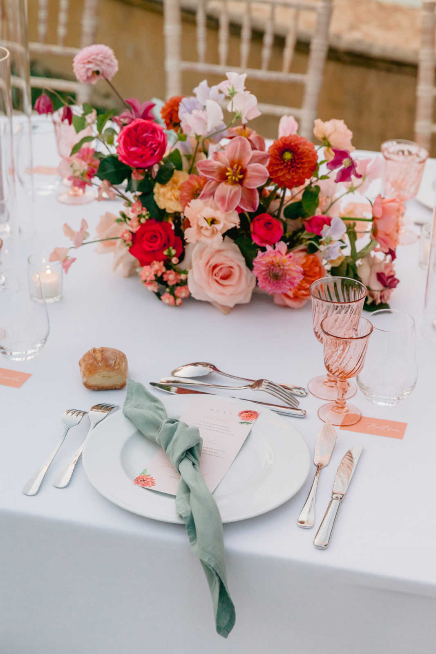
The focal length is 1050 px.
Let me know whether the printed menu card located at (215, 444) exceeds 0.2 metres in width. (Y/N) N
Which of these two is the bigger thing: the silver dinner fork located at (253, 386), the white dinner plate located at (235, 492)? white dinner plate
What is the maximum extent of the silver spoon located at (210, 368), in meters? Number only. 0.18
How far away does the white dinner plate located at (235, 492) sit from the point where this was shot, in meters? Number only. 1.18
Estimate the actual length of the silver butter knife located at (191, 390). Measure in meters. Number only. 0.20
